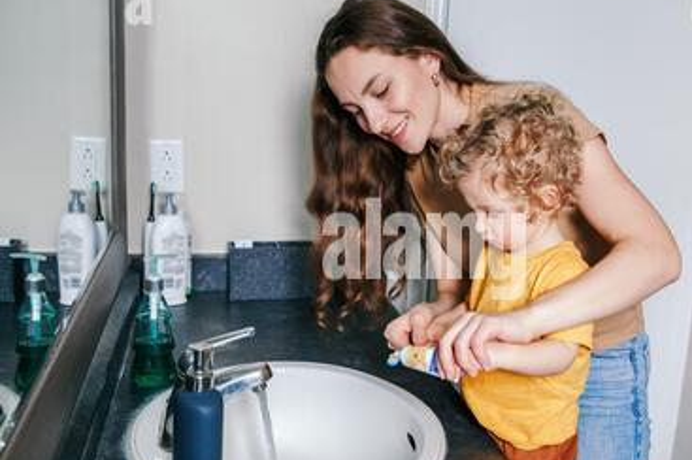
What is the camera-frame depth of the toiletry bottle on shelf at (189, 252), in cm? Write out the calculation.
Edges: (183, 208), (190, 295)
Physical size across the view ≈ 19.5 cm
Size in pixels = sqrt((190 - 183)^2 + (295 - 208)^2) = 87 px
Focal length ≈ 740 px
Distance = focal length * physical size / size in pixels = 740 * 19.5 / 87 = 165.9 cm
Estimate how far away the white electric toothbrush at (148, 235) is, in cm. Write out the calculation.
Edges: (150, 182), (147, 277)
Physical size across the view ≈ 20.4 cm
Size in pixels = sqrt((150 - 147)^2 + (277 - 182)^2) = 95 px
Distance = focal length * physical size / size in pixels = 740 * 20.4 / 95 = 158.9 cm
